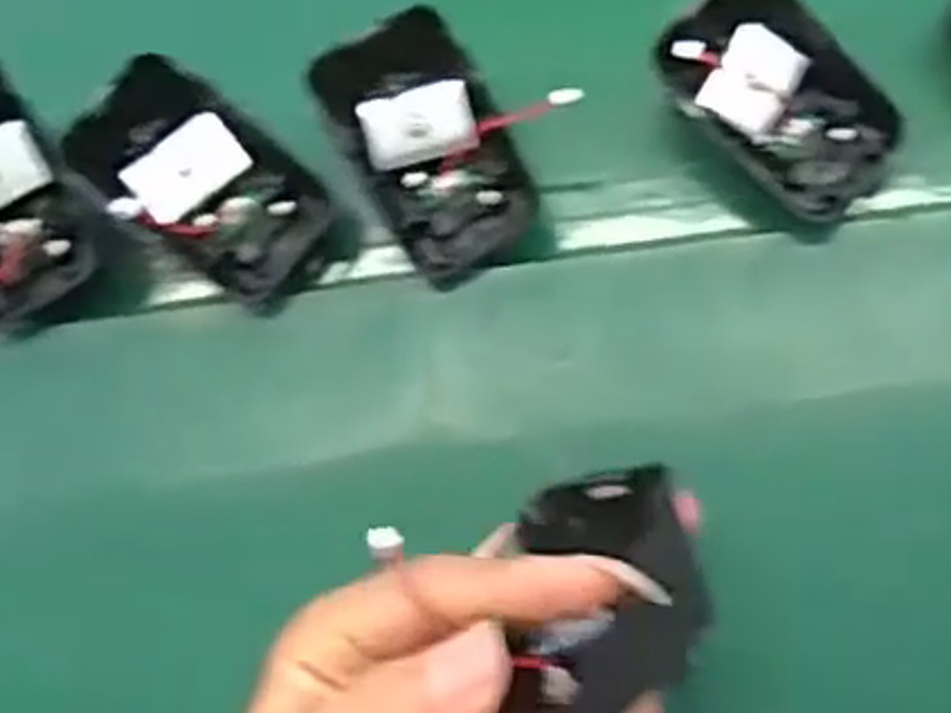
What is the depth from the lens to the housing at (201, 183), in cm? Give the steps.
Opposite edges: (100, 100), (314, 280)
Real size parallel to the image plane ≈ 7.7 cm
Size in the image = √((314 − 100)² + (280 − 100)²) = 280 px
Focal length ≈ 1340 px
Distance from the camera = focal length × real size ÷ size in the image = 1340 × 7.7 ÷ 280 = 36.9 cm
